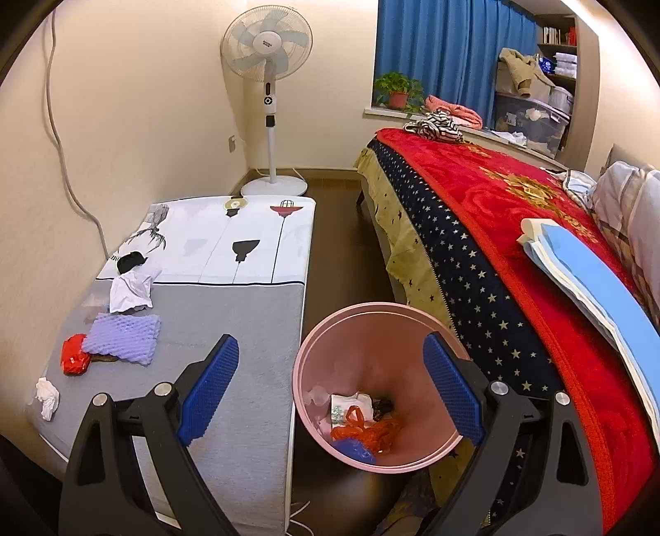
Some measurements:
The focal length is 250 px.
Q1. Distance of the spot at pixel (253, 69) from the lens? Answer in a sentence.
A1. Its depth is about 91 centimeters.

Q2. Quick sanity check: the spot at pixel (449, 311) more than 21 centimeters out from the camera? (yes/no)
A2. yes

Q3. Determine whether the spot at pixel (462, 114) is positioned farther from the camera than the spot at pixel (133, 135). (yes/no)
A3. yes

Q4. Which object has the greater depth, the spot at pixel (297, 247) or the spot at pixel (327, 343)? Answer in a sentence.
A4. The spot at pixel (297, 247) is further away.

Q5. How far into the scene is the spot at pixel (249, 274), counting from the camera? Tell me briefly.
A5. Around 42 centimeters.

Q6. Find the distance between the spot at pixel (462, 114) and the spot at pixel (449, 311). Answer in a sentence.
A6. That's roughly 164 centimeters.

